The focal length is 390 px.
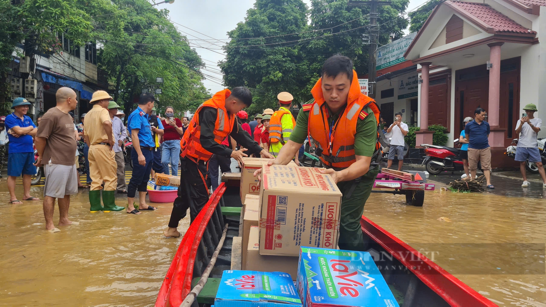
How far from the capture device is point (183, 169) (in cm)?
420

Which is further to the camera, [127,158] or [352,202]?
[127,158]

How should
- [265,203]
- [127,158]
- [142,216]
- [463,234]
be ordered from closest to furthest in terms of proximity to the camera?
[265,203] < [463,234] < [142,216] < [127,158]

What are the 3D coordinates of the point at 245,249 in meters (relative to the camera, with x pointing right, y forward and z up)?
(-0.19, 2.71, -0.67)

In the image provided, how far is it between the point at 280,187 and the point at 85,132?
16.4 ft

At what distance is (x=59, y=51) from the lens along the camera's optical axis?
1756cm

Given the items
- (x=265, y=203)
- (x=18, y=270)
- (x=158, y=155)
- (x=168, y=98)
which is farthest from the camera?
(x=168, y=98)

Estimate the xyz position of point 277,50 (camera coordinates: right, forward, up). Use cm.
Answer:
(29, 2370, 629)

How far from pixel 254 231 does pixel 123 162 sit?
594 cm

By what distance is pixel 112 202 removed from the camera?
21.0 ft

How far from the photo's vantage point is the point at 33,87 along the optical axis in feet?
47.4

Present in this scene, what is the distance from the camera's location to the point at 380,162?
12.4 meters

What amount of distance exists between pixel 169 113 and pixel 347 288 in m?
7.27

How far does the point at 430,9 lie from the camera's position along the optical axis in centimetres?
2159

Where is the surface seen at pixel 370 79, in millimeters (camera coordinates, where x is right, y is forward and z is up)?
(3724, 14930, 2849)

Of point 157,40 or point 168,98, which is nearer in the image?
point 157,40

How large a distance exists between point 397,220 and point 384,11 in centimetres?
2020

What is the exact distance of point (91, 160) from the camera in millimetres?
6008

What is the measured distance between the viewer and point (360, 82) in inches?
486

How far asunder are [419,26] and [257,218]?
70.5 ft

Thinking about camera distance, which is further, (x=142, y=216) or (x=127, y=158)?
(x=127, y=158)

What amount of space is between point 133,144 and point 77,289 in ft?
9.72

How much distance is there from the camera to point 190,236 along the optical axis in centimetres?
250
